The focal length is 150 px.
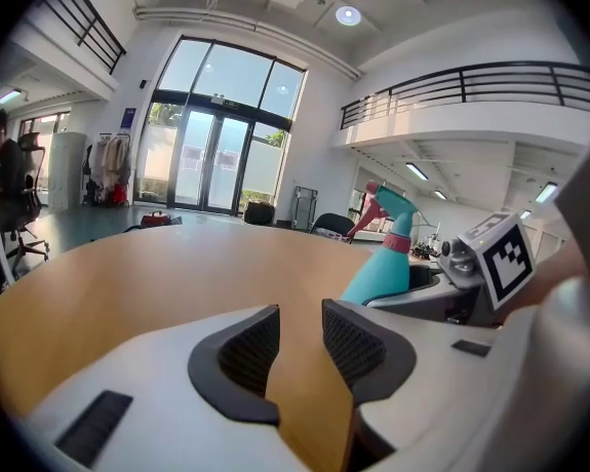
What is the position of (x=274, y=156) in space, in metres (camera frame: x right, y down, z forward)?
(-0.502, -1.920, 3.469)

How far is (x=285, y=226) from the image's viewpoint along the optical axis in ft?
12.497

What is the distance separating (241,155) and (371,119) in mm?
2842

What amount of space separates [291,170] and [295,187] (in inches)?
15.73

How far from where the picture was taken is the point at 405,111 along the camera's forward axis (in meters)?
1.752

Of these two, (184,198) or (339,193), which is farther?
(339,193)

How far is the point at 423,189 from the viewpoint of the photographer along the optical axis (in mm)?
4835

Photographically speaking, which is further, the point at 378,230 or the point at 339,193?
the point at 378,230

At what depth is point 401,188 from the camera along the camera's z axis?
5.188 meters

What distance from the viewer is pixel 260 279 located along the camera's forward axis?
28.3 cm

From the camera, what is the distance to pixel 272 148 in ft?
11.081

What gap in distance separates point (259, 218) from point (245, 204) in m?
0.414

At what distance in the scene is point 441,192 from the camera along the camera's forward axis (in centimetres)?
397.2

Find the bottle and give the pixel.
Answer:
(384, 272)

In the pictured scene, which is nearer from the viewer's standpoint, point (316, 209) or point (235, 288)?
point (235, 288)

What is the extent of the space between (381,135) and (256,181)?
2.811 metres

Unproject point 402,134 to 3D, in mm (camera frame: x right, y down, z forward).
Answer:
(1705, -1594, 1874)

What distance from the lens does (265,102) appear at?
2.863 meters
